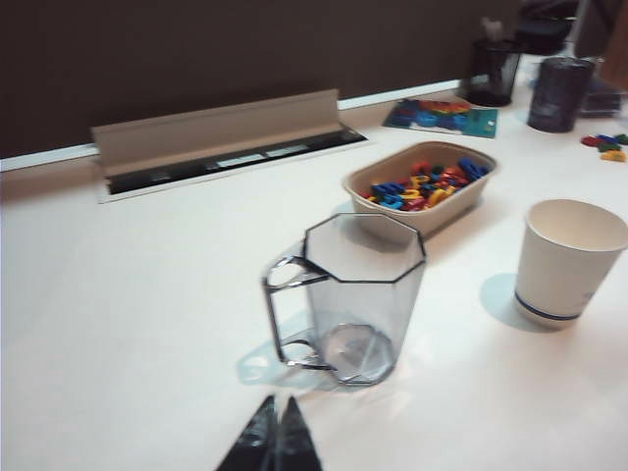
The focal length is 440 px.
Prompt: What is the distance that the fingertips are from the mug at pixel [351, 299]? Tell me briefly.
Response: Roughly 17.2 centimetres.

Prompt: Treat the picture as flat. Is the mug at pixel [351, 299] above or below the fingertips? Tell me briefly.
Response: In the picture, the mug at pixel [351, 299] is above the fingertips.

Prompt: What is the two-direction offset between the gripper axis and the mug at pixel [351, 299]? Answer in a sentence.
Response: Move the gripper 2.5 centimetres to the right and 8.2 centimetres down.

